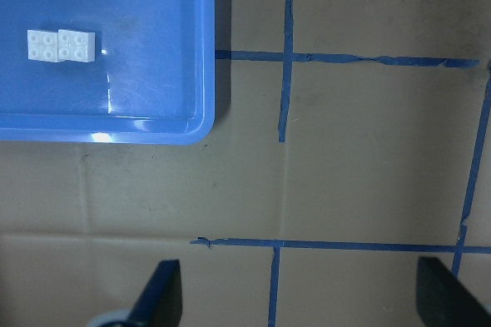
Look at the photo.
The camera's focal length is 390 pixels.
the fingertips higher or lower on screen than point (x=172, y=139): lower
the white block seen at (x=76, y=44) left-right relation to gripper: left
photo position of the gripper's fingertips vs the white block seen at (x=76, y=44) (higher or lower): lower
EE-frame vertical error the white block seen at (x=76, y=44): up by 11.8 cm
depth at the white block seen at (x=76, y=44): 41.7 cm
